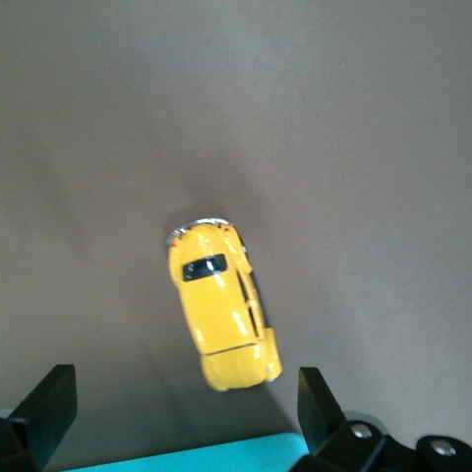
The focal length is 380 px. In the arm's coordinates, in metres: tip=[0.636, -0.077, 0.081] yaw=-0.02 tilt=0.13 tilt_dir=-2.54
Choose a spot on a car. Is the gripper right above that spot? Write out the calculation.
Car: pixel (221, 307)
Where the gripper would land: (204, 327)
Error right in the image ≈ 0.010 m
Error up in the image ≈ 0.012 m
Image right, in the arm's axes = (cos(yaw), sin(yaw)) = (cos(-0.02), sin(-0.02)) = (1.000, -0.020)
Image up, in the arm's axes = (-sin(yaw), cos(yaw)) = (0.020, 1.000)
Move = error right · image right + error up · image up = 0.010 · (1.000, -0.020) + 0.012 · (0.020, 1.000) = (0.010, 0.012) m
Target = tip + move = (0.636, -0.077) + (0.010, 0.012) = (0.646, -0.065) m
Distance to move = √(0.010² + 0.012²) = 0.016 m
Lined up (within 0.02 m)? 0.016 < 0.02, so yes
